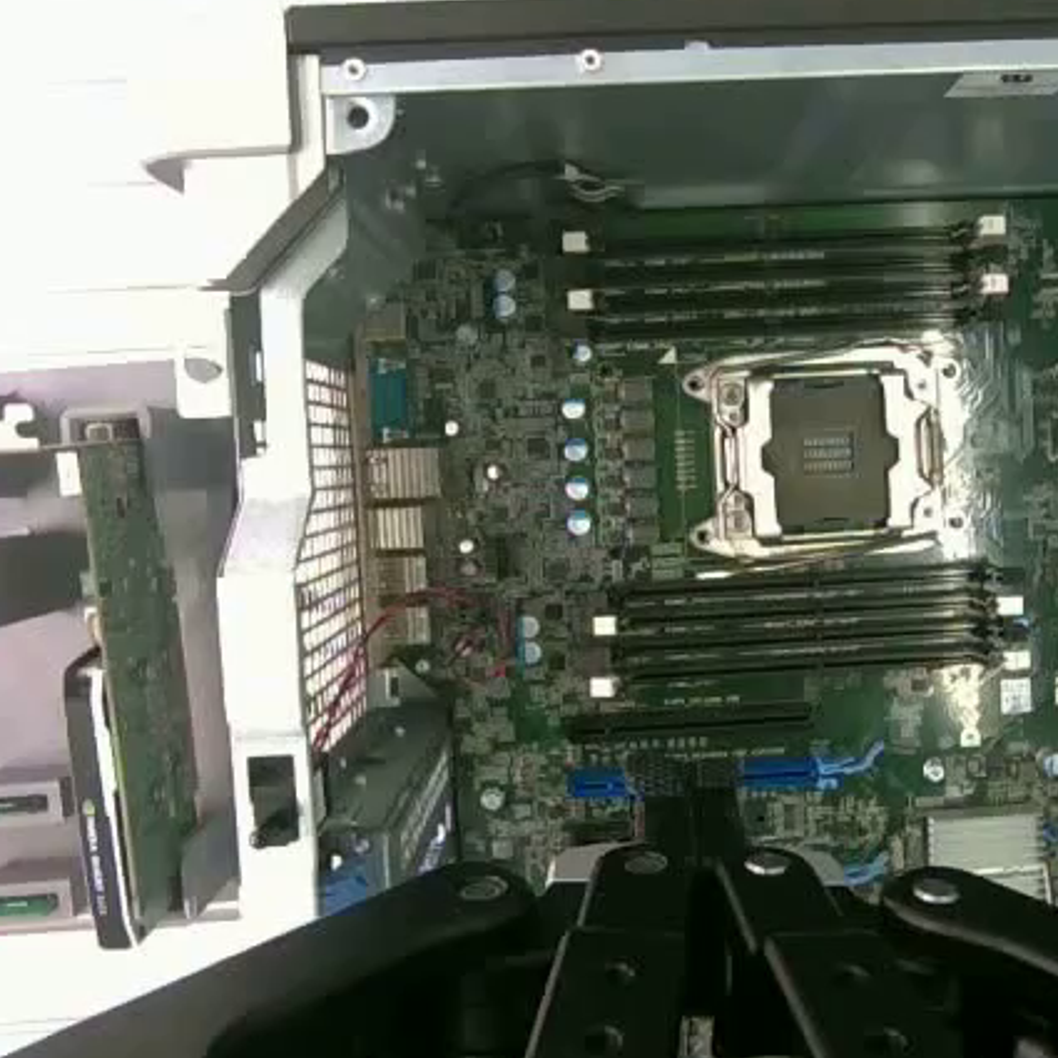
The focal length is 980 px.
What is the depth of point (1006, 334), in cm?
36.2
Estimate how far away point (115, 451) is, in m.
0.311
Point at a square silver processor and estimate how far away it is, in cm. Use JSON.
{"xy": [830, 446], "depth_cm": 35.8}
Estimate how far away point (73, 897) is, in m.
0.348
